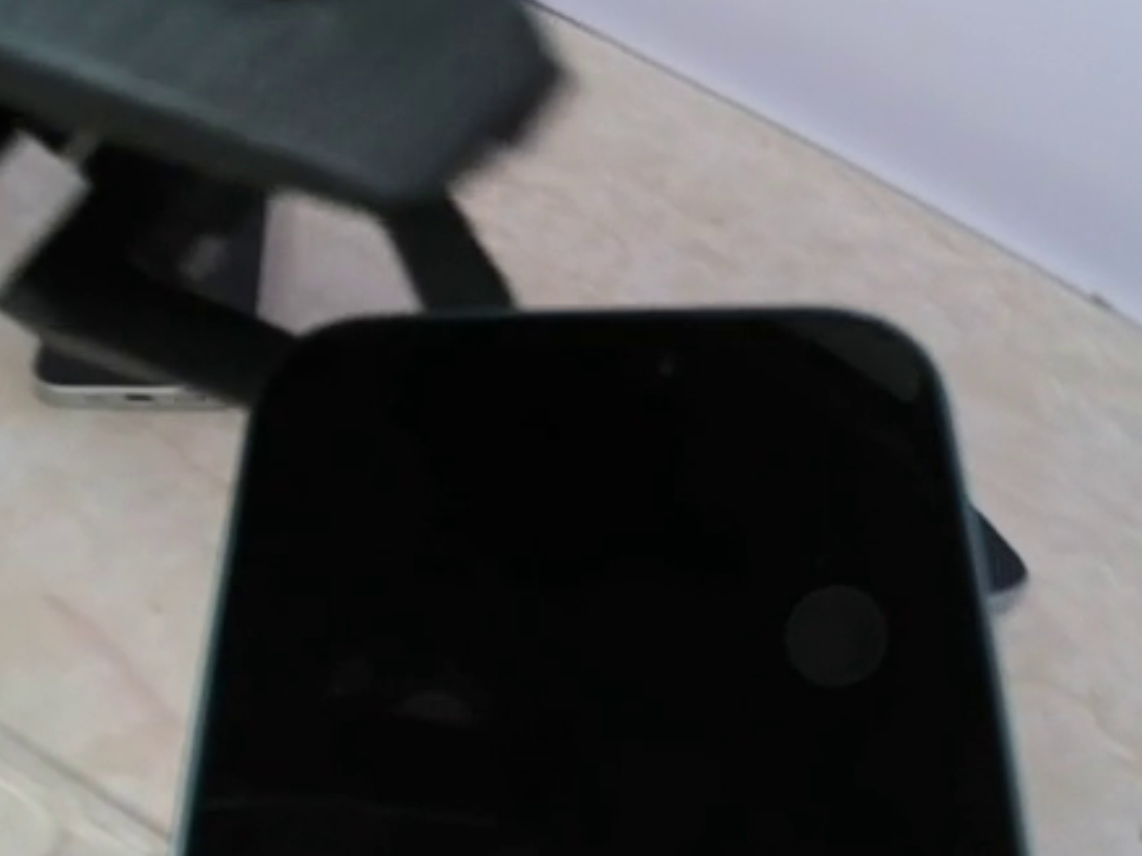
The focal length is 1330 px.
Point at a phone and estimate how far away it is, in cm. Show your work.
Pixel: (599, 818)
Edge pixels: (201, 723), (1002, 723)
Apparent size = 1002 - 201 = 801 px
Physical size ~ 6.9 cm
Depth = focal length * physical size / apparent size = 1330 * 6.9 / 801 = 11.5 cm
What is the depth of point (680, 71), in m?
0.682
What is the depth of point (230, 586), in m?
0.121
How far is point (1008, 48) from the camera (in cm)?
54.8
